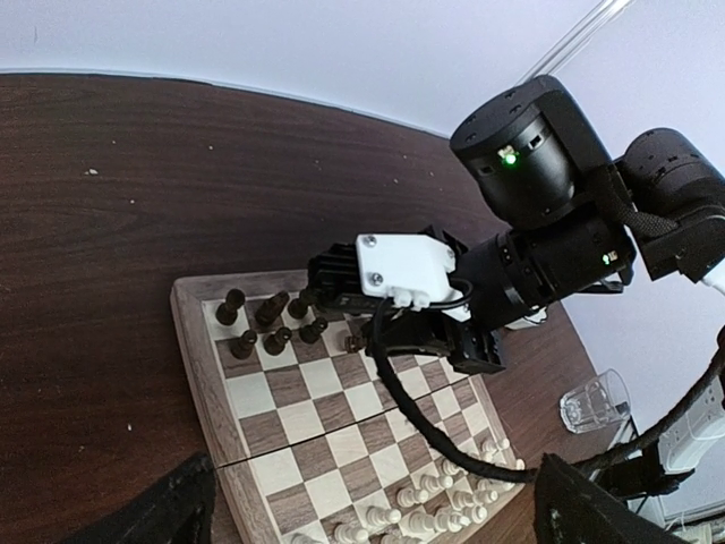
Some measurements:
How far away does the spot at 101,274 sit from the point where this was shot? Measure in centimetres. 25.2
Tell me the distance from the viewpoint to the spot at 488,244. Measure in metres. 0.236
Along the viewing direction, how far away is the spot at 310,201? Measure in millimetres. 435
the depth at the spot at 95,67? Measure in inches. 13.8
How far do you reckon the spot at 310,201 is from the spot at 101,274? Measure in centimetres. 24.9
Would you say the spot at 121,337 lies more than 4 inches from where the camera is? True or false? true
